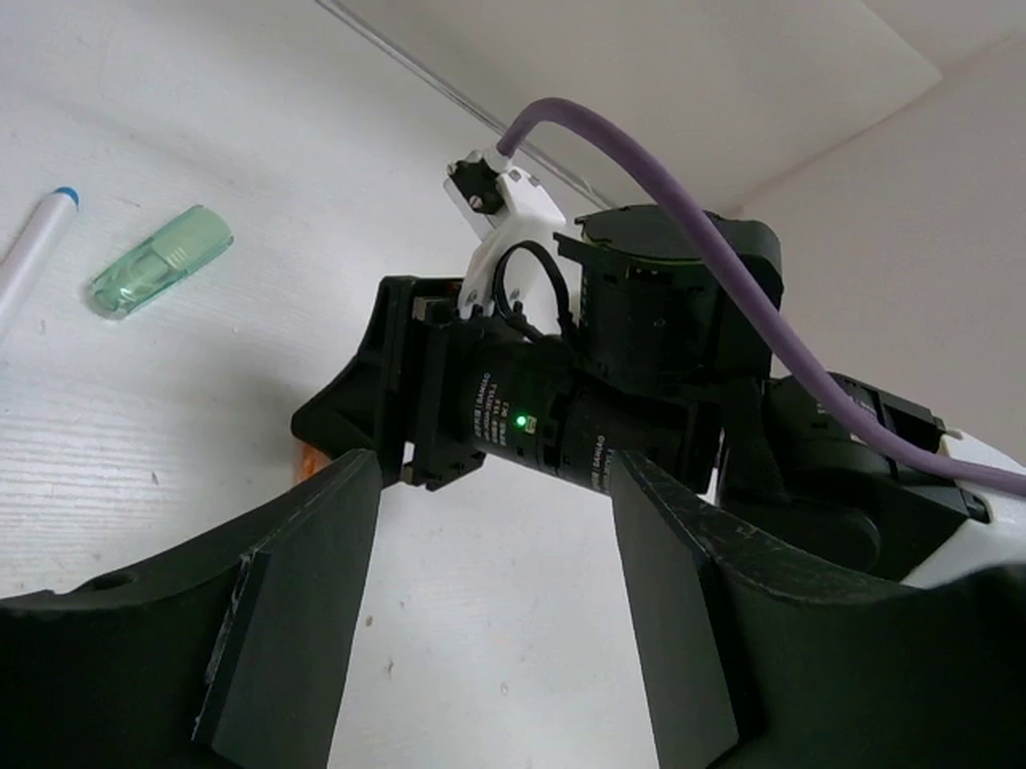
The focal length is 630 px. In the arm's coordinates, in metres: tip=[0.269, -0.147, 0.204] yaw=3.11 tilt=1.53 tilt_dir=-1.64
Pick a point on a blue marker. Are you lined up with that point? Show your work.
Blue marker: at (55, 212)
Going straight down, the gripper lands at: (159, 621)
Gap right in the picture ≈ -0.103 m
Gap up in the picture ≈ 0.158 m
Picture right, in the arm's axes = (cos(yaw), sin(yaw)) = (cos(3.11), sin(3.11)) = (-1.000, 0.032)
Picture up, in the arm's axes = (-sin(yaw), cos(yaw)) = (-0.032, -1.000)
Move = gap right × picture right + gap up × picture up = -0.103 × (-1.000, 0.032) + 0.158 × (-0.032, -1.000) = (0.098, -0.161) m
Goal = tip + move = (0.269, -0.147) + (0.098, -0.161) = (0.367, -0.308) m
Length of the move = √(0.098² + (-0.161)²) = 0.188 m
Lined up (within 0.02 m)? 0.188 ≥ 0.02, so no
